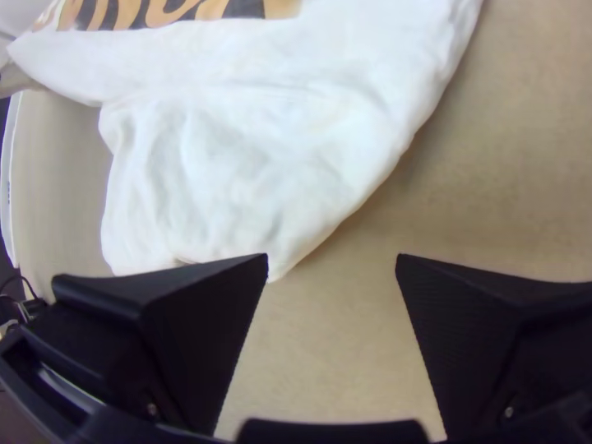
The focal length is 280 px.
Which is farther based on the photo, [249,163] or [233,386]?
[233,386]

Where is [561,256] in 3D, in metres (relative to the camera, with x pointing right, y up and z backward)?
(0.141, -0.025, -0.102)

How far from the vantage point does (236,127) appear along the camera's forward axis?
132 mm

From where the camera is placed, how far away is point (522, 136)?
104 millimetres

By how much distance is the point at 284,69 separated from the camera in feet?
0.426

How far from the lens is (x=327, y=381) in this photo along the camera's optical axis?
15.9 cm

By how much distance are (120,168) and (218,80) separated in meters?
0.093

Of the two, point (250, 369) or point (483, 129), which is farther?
point (250, 369)

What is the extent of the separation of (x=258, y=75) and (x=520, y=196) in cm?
15.1

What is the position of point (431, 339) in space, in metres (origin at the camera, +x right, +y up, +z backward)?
(0.041, -0.038, -0.077)

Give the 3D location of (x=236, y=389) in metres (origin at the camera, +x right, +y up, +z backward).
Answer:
(-0.050, -0.130, -0.188)

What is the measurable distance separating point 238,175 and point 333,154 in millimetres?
46

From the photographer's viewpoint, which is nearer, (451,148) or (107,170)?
(451,148)

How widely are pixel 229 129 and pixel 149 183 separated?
0.199 ft

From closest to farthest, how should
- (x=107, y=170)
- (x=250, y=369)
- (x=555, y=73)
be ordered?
(x=555, y=73) → (x=250, y=369) → (x=107, y=170)

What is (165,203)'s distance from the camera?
148 mm

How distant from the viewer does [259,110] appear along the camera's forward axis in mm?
126

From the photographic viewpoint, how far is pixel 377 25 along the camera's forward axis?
115 mm

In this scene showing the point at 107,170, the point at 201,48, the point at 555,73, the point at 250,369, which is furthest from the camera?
the point at 107,170

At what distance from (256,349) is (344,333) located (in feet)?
0.205

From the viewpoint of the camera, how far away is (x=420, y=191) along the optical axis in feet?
0.419

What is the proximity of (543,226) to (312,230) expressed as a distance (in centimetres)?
12.1

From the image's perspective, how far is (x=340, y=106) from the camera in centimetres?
11.0
